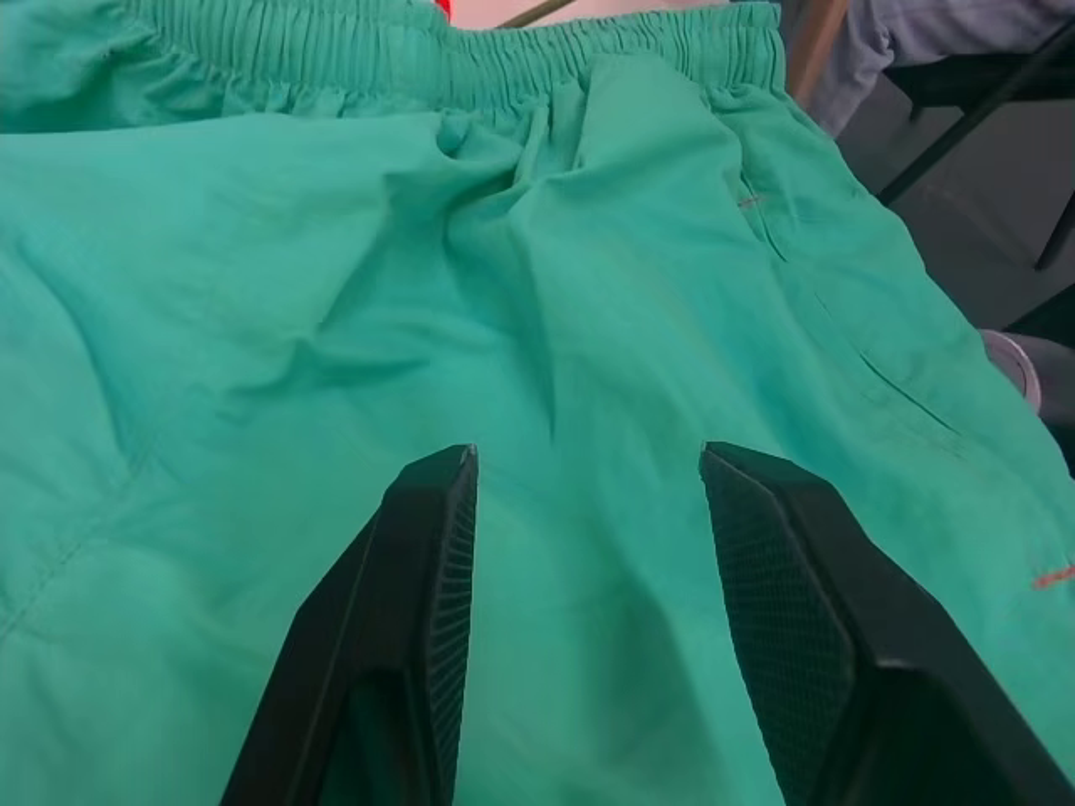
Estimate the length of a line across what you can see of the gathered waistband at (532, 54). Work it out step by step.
Real size ≈ 16.9 cm
Endpoints: (180, 52), (781, 57)
Size in pixels = sqrt((781 - 180)^2 + (57 - 52)^2) = 601 px
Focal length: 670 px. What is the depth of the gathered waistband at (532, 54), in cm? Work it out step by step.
Distance = focal length * real size / size in pixels = 670 * 16.9 / 601 = 18.8 cm
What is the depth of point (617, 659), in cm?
11.8
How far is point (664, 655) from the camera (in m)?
0.12
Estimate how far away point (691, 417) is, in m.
0.14
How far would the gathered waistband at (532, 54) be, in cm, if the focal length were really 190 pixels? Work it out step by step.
Distance = focal length * real size / size in pixels = 190 * 16.9 / 601 = 5.3 cm
